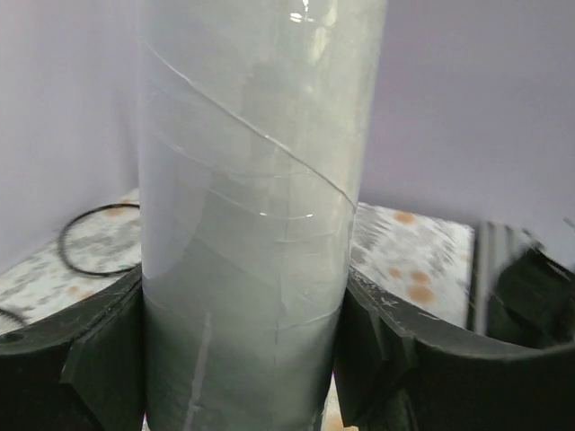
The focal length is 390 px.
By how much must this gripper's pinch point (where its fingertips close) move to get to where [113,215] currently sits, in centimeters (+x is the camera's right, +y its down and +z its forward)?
(-34.4, -2.1, 62.0)

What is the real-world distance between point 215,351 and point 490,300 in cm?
57.7

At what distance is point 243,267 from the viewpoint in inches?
3.43

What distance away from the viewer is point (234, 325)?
0.299 ft

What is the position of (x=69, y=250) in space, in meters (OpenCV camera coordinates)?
(-0.396, 0.064, 0.667)

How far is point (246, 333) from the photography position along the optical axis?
9.2cm

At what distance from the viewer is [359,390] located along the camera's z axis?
4.12 inches

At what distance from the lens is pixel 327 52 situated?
0.261ft

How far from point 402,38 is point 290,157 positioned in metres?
0.696

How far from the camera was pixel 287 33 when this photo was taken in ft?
0.246

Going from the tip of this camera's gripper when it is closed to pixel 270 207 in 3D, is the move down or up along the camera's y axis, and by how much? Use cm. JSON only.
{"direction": "up", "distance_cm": 2.2}

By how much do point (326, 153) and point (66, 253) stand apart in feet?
2.324

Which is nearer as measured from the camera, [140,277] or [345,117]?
[345,117]

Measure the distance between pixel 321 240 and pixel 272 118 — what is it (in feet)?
0.102

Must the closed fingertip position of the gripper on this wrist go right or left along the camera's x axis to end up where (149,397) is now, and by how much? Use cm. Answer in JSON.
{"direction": "left", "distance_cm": 2.5}

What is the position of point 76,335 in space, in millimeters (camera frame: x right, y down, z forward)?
(-41, 23, 71)

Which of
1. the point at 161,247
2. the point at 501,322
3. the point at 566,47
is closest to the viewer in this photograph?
the point at 161,247

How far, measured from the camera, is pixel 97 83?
728 millimetres

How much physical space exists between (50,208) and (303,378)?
0.749m

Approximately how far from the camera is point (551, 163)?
0.693m

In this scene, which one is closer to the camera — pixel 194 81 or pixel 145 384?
pixel 194 81

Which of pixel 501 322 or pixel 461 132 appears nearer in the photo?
pixel 501 322

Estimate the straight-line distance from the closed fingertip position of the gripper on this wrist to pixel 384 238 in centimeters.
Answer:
60.9

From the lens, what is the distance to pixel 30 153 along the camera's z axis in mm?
632

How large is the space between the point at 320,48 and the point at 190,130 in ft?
0.101

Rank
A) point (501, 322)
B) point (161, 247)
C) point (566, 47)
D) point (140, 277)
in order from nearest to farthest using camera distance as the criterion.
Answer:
point (161, 247)
point (140, 277)
point (501, 322)
point (566, 47)

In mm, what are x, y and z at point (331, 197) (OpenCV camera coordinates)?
(10, -4, 91)
